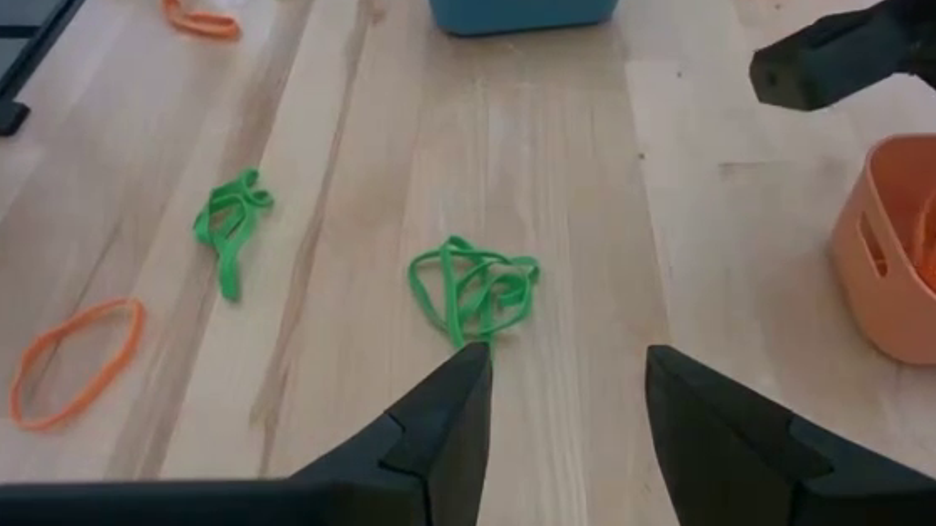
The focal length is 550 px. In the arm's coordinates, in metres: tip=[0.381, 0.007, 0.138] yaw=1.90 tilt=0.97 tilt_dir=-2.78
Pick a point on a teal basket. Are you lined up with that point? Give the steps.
Teal basket: pixel (471, 14)
Spot straight below the gripper: (558, 514)
Error right in the image ≈ -0.050 m
Error up in the image ≈ 0.314 m
Image right, in the arm's axes = (cos(yaw), sin(yaw)) = (cos(1.90), sin(1.90)) = (-0.323, 0.946)
Image up, in the arm's axes = (-sin(yaw), cos(yaw)) = (-0.946, -0.323)
Move = error right · image right + error up · image up = -0.050 · (-0.323, 0.946) + 0.314 · (-0.946, -0.323) = (-0.281, -0.149) m
Target = tip + move = (0.381, 0.007) + (-0.281, -0.149) = (0.100, -0.142) m
Distance to move = √((-0.281)² + (-0.149)²) = 0.318 m
Lined up (within 0.02 m)? 0.318 ≥ 0.02, so no
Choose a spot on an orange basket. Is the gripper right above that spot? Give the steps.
Orange basket: pixel (928, 334)
Spot straight below the gripper: (558, 514)
Error right in the image ≈ 0.158 m
Error up in the image ≈ 0.062 m
Image right, in the arm's axes = (cos(yaw), sin(yaw)) = (cos(1.90), sin(1.90)) = (-0.323, 0.946)
Image up, in the arm's axes = (-sin(yaw), cos(yaw)) = (-0.946, -0.323)
Move = error right · image right + error up · image up = 0.158 · (-0.323, 0.946) + 0.062 · (-0.946, -0.323) = (-0.110, 0.129) m
Target = tip + move = (0.381, 0.007) + (-0.110, 0.129) = (0.271, 0.136) m
Distance to move = √((-0.110)² + 0.129²) = 0.170 m
Lined up (within 0.02 m)? 0.170 ≥ 0.02, so no
